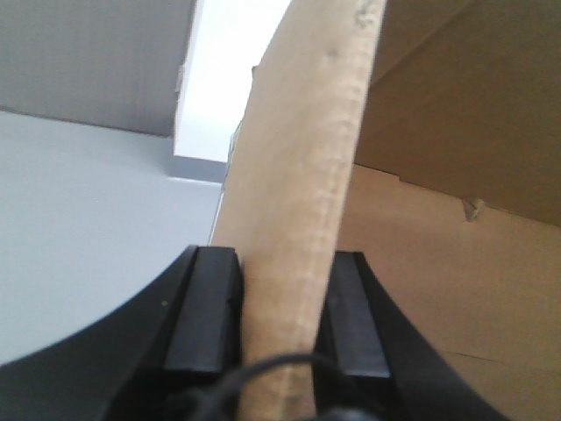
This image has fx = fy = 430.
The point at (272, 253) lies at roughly 9 cm from the camera.
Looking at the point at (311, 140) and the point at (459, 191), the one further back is the point at (459, 191).
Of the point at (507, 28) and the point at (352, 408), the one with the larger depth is the point at (507, 28).
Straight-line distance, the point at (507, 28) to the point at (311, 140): 12 cm.
